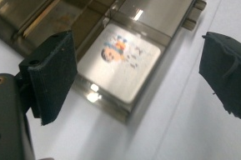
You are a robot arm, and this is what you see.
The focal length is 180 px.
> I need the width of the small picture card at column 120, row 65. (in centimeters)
Something like 6.0 cm.
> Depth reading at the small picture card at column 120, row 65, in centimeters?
16.7 cm from the camera.
